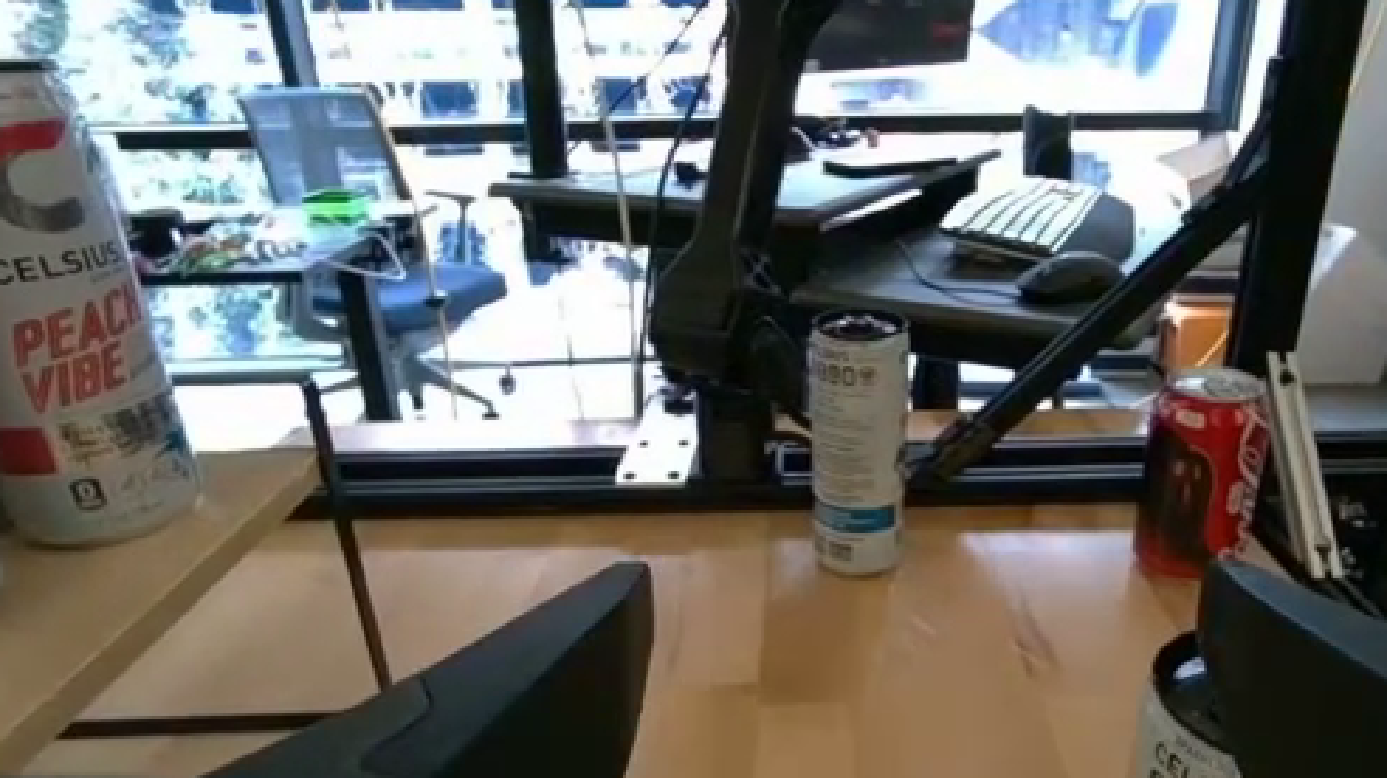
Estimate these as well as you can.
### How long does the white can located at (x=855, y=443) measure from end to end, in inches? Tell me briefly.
around 6.3 inches

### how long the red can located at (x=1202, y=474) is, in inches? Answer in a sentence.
It's about 5.0 inches long.

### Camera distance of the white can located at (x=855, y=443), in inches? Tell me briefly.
Around 20.9 inches.

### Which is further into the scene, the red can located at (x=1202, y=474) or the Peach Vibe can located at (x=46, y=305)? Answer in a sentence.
I'd go with the red can.

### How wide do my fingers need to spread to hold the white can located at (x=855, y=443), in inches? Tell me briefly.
About 2.2 inches across.

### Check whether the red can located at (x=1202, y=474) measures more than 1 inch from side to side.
Yes

